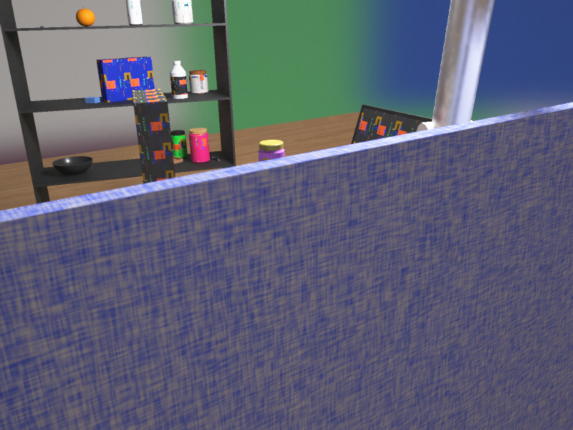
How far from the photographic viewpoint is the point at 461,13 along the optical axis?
2.364ft

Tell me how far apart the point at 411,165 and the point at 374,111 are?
2.657 ft

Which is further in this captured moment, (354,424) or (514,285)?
(514,285)

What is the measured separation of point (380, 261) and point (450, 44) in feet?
1.433

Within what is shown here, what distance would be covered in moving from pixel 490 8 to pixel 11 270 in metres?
0.689

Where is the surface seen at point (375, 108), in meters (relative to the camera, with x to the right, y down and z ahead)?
(0.210, -0.250, 1.224)

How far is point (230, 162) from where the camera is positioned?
2332 millimetres

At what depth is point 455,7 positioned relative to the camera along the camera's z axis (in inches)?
28.50

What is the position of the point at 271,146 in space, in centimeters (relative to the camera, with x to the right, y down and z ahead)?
(-3.4, -15.7, 119.6)

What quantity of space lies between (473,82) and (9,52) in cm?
176.7

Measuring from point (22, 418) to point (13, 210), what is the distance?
0.127m

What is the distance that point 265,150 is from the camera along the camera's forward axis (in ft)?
3.943

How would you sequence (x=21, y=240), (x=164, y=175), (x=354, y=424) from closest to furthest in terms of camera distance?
(x=21, y=240), (x=354, y=424), (x=164, y=175)

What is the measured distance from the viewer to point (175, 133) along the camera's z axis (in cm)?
237.1

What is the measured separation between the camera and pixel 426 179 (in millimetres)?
463

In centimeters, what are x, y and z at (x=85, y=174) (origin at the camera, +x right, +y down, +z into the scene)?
(-84.9, -17.1, 219.8)

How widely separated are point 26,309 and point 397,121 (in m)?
0.980

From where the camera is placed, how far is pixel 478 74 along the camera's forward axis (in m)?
0.772

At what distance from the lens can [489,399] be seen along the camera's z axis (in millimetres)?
648

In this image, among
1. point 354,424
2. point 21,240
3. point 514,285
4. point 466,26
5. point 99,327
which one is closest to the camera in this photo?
point 21,240

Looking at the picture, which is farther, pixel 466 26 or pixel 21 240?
pixel 466 26

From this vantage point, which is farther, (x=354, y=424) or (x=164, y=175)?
(x=164, y=175)

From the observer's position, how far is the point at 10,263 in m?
0.284
